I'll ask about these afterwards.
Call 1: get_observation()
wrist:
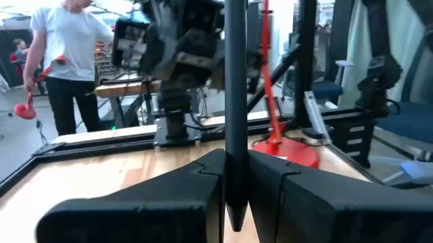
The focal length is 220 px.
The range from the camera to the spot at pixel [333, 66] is 113.8 inches.
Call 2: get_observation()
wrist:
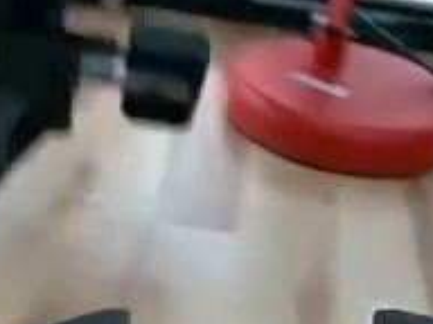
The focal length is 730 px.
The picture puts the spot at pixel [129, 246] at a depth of 13.3 inches.
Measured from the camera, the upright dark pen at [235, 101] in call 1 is 3.6 inches away.
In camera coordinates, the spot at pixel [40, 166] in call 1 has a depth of 22.4 inches.
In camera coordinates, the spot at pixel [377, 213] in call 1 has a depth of 1.5 inches.
